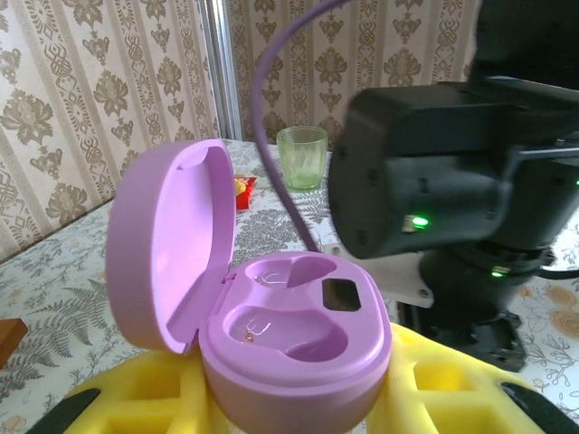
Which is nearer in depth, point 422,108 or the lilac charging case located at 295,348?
The lilac charging case located at 295,348
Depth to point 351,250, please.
Around 16.1 cm
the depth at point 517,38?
Around 14.9 cm
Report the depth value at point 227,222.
Around 10.6 cm
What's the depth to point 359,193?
Around 14.8 cm
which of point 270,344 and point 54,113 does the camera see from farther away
Point 54,113
